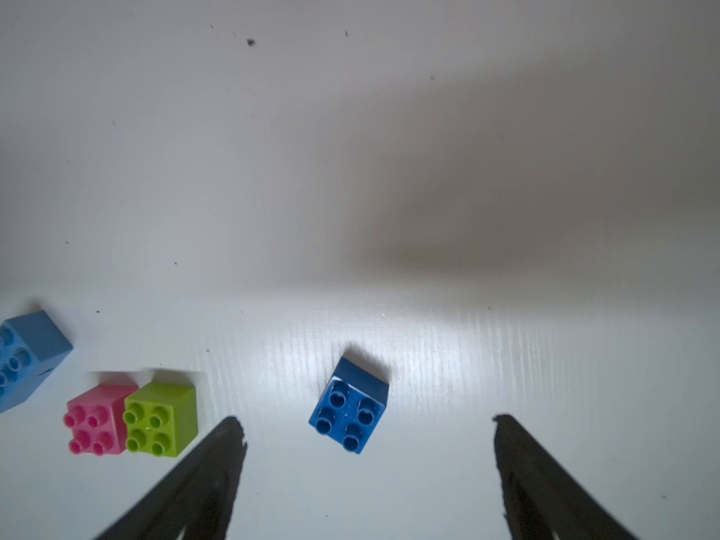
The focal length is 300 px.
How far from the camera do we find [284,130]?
0.545 ft

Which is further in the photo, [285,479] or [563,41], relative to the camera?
[285,479]

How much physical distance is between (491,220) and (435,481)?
0.474 ft

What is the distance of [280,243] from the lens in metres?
0.17

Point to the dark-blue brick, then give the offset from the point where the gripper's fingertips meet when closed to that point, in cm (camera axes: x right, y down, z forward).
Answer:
(348, 404), offset (-0.7, 1.6, 6.4)

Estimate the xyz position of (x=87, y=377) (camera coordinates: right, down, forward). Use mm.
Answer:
(-185, 68, 206)

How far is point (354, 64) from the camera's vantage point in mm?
157

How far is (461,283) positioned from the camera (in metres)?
0.16

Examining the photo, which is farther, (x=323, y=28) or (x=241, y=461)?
(x=323, y=28)

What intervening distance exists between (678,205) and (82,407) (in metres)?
0.35

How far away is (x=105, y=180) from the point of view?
18.4cm

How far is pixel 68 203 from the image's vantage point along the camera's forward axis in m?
0.19

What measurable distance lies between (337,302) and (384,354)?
39 millimetres

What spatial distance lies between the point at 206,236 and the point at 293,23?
0.12 m

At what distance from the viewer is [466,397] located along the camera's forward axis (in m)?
0.17

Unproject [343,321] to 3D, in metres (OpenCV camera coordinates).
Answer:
(-0.009, 0.028, 0.175)

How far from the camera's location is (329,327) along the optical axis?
17.7cm

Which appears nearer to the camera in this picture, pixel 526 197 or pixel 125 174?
pixel 526 197
